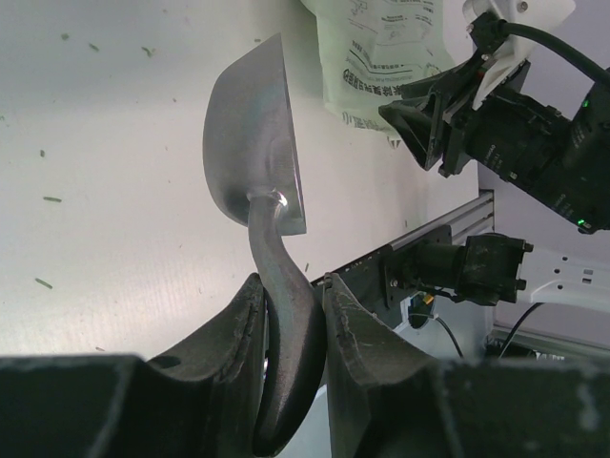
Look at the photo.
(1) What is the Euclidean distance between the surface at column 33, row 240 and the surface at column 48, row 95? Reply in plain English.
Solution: roughly 9.3 cm
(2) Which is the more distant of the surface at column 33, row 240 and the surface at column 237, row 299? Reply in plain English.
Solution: The farther one is the surface at column 33, row 240.
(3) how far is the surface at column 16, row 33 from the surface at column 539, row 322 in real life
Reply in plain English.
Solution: I'd say 90.5 cm.
